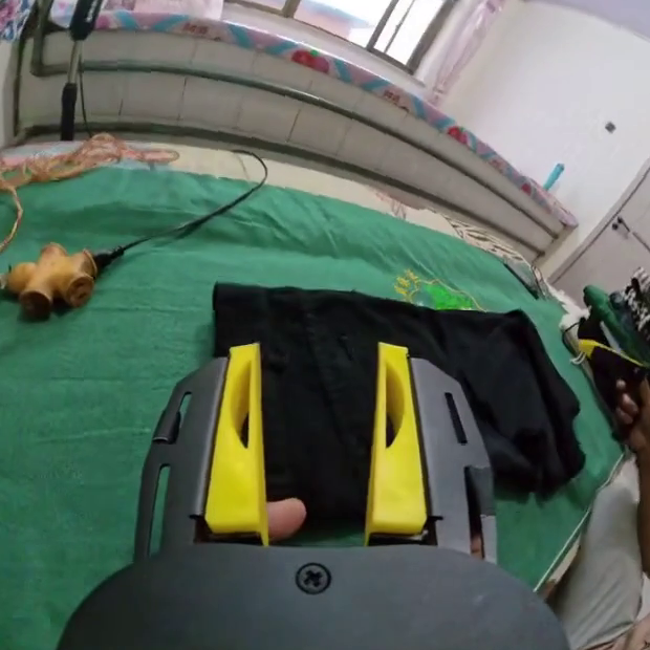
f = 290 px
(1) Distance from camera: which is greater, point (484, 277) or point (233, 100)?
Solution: point (233, 100)
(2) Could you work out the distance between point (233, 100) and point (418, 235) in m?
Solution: approximately 0.773 meters
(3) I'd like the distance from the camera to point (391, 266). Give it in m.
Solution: approximately 0.485 meters
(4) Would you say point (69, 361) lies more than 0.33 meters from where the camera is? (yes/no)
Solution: no
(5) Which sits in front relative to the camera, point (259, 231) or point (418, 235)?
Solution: point (259, 231)
